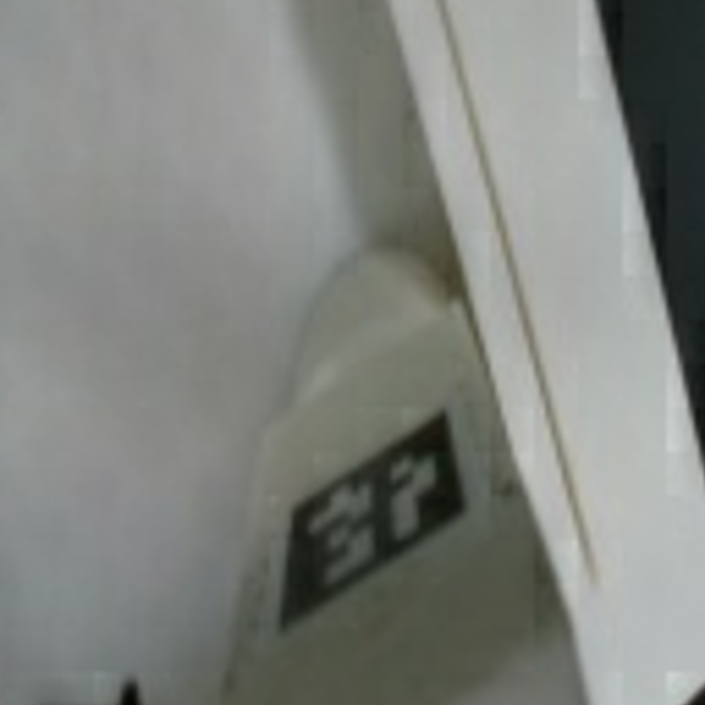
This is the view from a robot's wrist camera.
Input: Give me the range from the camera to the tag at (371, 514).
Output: 3.9 inches
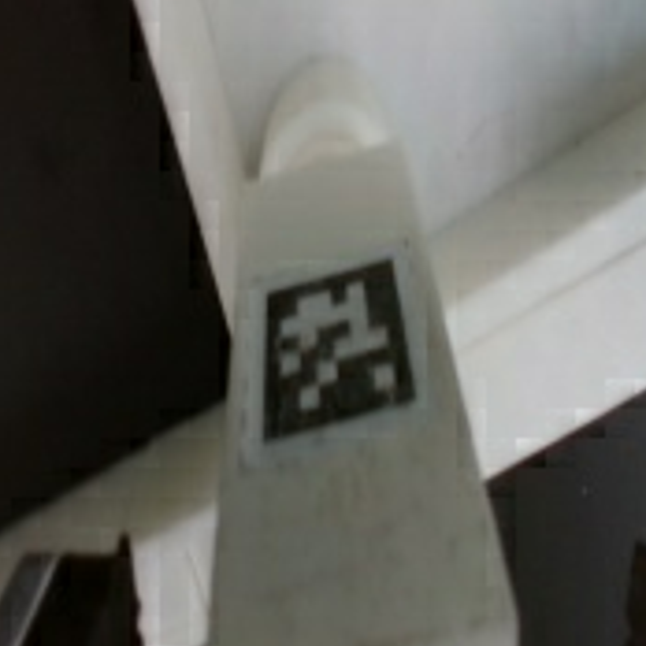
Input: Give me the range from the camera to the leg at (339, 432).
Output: 2.9 inches
